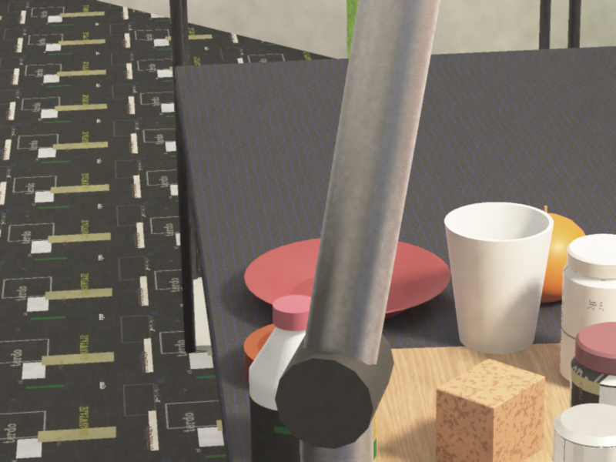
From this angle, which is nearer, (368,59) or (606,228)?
(368,59)

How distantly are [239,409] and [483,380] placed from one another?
20.6cm

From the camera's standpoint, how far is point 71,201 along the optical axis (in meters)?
3.775

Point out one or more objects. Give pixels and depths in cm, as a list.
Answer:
- box (490, 415): 138.3 cm

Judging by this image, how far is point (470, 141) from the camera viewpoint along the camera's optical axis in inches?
82.45

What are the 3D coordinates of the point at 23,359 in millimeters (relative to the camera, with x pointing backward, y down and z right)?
(-3115, 203, -450)

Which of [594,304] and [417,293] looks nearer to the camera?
[594,304]

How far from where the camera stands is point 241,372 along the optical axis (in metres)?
1.575

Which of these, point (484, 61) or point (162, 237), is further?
point (162, 237)

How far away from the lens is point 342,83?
2295 mm

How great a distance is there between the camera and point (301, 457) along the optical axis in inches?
47.88

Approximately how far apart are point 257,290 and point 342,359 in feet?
1.684

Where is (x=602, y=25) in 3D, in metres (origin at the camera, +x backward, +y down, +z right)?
(-4.087, -0.426, 0.611)

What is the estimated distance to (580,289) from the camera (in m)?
1.500

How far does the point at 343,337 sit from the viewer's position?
3.828 ft

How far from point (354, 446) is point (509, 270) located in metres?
0.399

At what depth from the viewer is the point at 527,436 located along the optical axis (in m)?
1.424

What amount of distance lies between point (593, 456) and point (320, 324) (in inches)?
7.11
